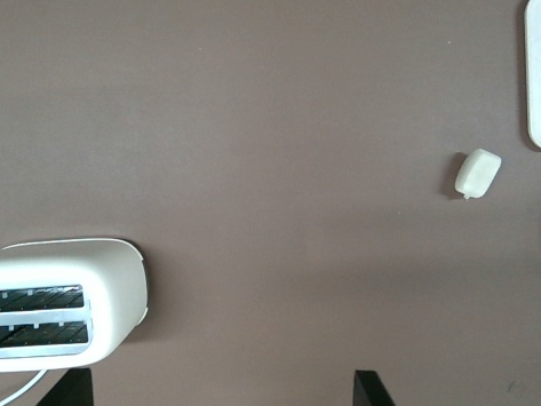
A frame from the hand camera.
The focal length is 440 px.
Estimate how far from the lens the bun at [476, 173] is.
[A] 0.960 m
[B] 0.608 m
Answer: [B] 0.608 m
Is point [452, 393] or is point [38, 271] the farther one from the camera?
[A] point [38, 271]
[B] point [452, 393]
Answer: [B] point [452, 393]
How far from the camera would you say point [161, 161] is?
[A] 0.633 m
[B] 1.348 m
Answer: [A] 0.633 m
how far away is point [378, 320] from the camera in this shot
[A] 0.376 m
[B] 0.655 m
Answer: [B] 0.655 m
